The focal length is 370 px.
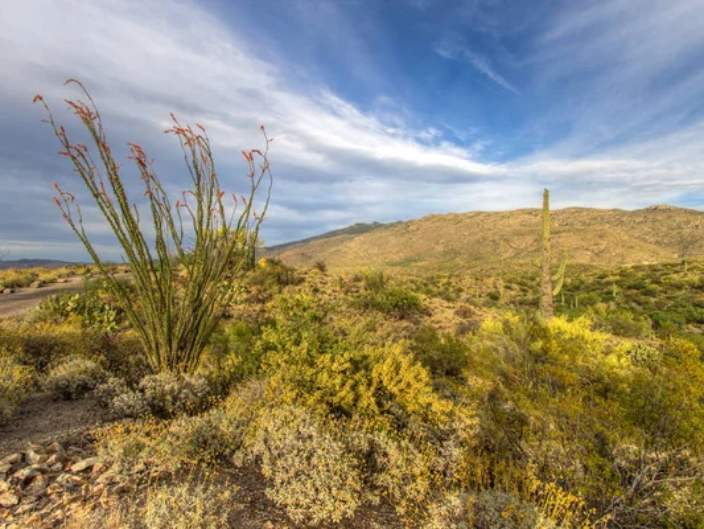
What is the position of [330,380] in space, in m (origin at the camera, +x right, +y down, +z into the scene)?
(-0.29, 1.58, 4.99)

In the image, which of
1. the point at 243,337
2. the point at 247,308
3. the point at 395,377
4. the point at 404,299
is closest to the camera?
the point at 395,377

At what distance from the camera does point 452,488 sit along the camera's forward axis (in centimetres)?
393

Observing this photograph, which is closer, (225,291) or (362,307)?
(225,291)

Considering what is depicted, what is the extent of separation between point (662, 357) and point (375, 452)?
375 centimetres

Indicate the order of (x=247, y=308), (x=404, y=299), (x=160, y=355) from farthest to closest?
(x=404, y=299) → (x=247, y=308) → (x=160, y=355)

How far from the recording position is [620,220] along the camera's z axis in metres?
66.0

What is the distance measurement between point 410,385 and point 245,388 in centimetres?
244

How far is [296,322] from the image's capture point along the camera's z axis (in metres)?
7.12

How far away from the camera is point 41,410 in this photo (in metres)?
4.89

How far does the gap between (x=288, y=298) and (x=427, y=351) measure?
11.6 feet

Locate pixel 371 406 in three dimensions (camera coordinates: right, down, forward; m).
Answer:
(0.26, 1.85, 4.75)

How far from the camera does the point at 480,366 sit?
5.59m

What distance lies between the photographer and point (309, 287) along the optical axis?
637 inches

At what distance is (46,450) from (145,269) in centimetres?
286

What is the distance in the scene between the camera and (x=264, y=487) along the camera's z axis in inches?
145

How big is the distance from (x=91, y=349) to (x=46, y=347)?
70 centimetres

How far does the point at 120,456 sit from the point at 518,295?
2488 centimetres

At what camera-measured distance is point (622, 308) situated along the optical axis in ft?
69.6

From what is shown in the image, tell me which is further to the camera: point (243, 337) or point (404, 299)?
point (404, 299)

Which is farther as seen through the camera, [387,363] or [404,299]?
[404,299]

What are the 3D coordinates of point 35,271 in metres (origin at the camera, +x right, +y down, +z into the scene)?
(-16.40, 0.40, 18.89)

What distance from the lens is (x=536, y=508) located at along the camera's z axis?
3264 mm
